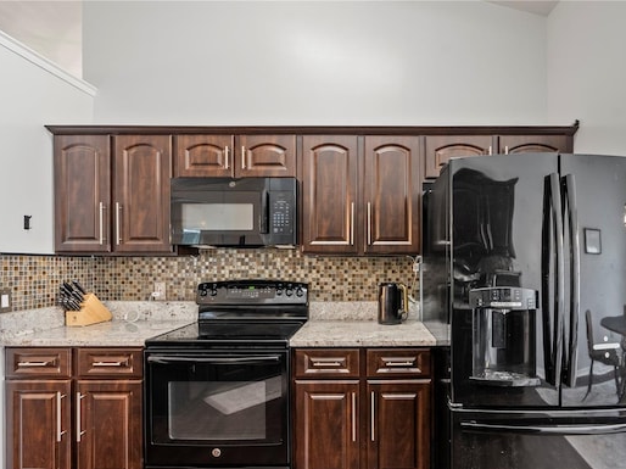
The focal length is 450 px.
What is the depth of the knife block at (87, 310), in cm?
293.4
